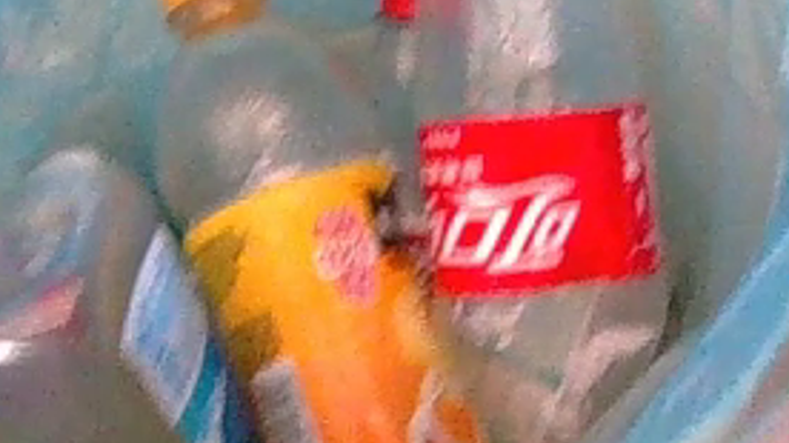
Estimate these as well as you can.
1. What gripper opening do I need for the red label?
about 0.058 meters
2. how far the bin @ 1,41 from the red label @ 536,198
about 0.168 meters
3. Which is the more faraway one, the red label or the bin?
the bin
